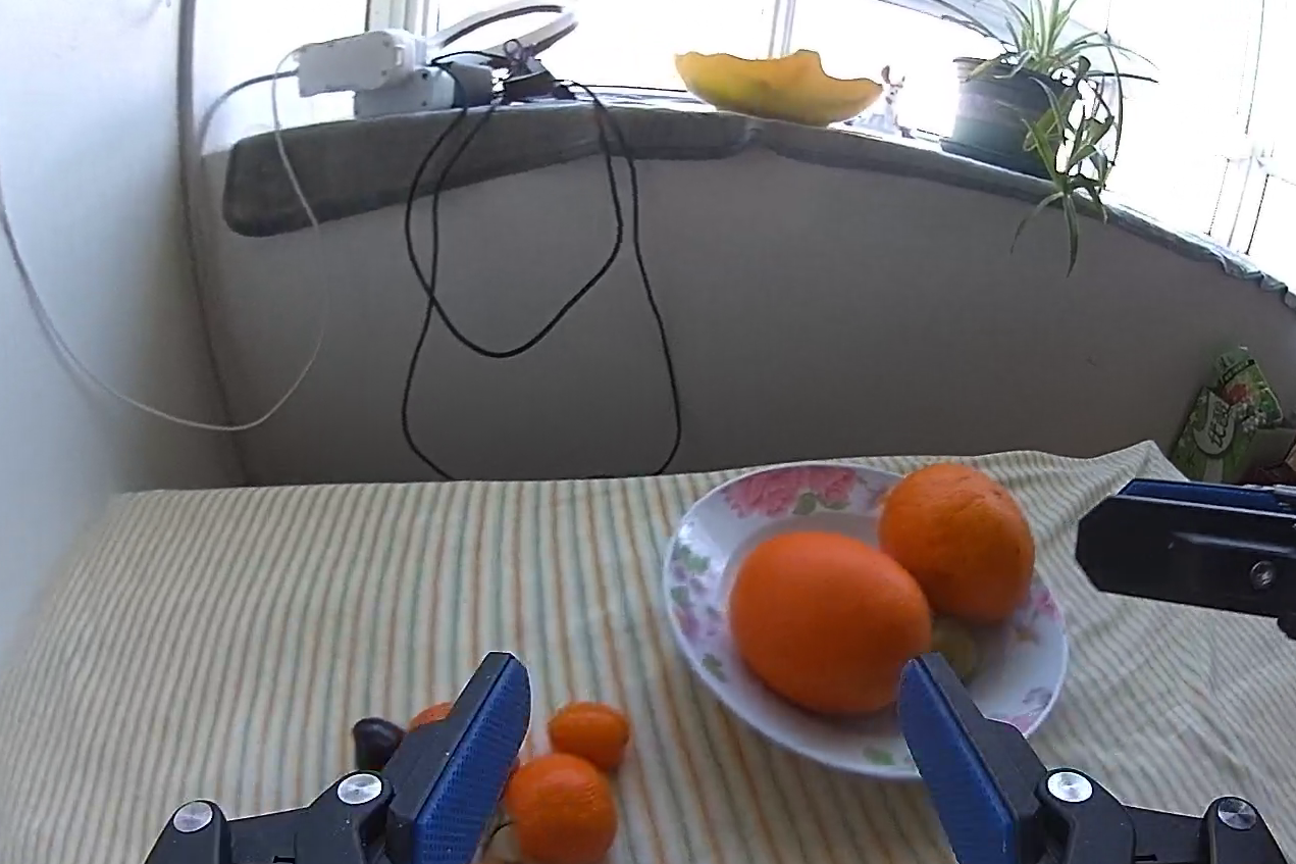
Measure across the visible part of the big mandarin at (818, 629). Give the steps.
True size ~ 6.0 cm
Endpoints: (778, 692), (872, 547)
Size in the image = sqrt((872 - 778)**2 + (692 - 547)**2) = 173 px
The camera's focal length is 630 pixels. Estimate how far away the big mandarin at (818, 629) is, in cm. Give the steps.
Depth = focal length * true size / size in the image = 630 * 6.0 / 173 = 21.8 cm
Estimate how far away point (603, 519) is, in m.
0.319
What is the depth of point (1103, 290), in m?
0.578
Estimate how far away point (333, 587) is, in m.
0.253
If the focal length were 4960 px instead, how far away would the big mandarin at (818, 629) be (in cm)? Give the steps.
Depth = focal length * true size / size in the image = 4960 * 6.0 / 173 = 172.0 cm
